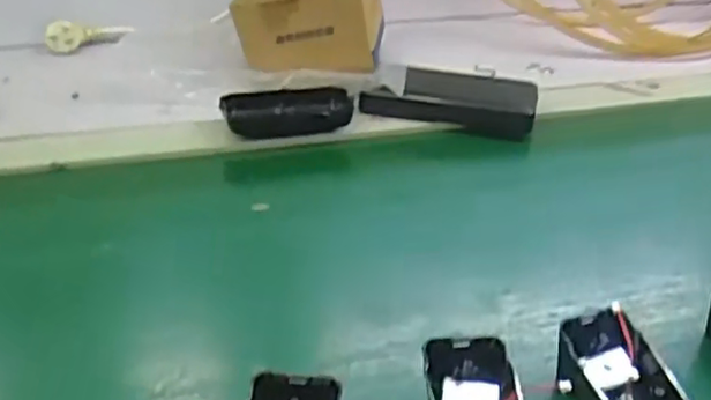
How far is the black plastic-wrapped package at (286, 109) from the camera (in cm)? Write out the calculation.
Endpoints: (224, 117), (353, 106)
Physical size ≈ 11.1 cm
Size in pixels = √((353 - 224)² + (117 - 106)²) = 129 px
Focal length ≈ 760 px
Distance from the camera = focal length × physical size / size in pixels = 760 × 11.1 / 129 = 65.4 cm
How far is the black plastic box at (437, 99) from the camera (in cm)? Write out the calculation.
Endpoints: (361, 92), (534, 119)
Physical size ≈ 16.0 cm
Size in pixels = √((534 - 361)² + (119 - 92)²) = 175 px
Distance from the camera = focal length × physical size / size in pixels = 760 × 16.0 / 175 = 69.5 cm
